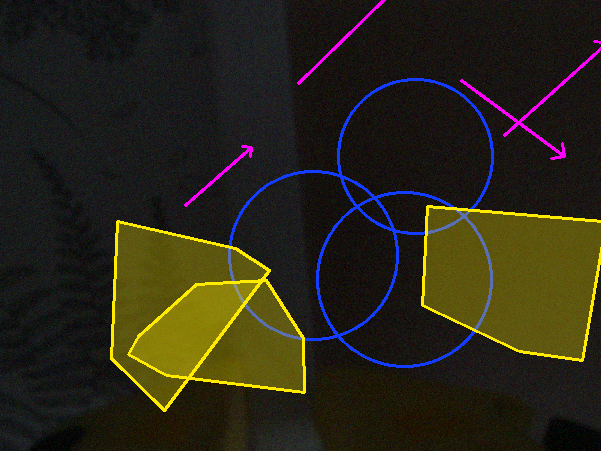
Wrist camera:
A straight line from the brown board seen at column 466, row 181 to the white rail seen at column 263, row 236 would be 5 cm long.
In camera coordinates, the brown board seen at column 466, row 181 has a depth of 10 cm.
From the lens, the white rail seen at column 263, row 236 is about 9 cm away.
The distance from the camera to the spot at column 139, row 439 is 7 cm.
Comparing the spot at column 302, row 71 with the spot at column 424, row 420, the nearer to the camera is the spot at column 424, row 420.
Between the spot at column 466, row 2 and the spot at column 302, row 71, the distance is 4 cm.
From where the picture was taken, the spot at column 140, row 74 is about 9 cm away.
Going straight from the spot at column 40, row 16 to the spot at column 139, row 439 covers 9 cm.
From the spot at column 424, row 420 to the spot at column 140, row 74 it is 9 cm.
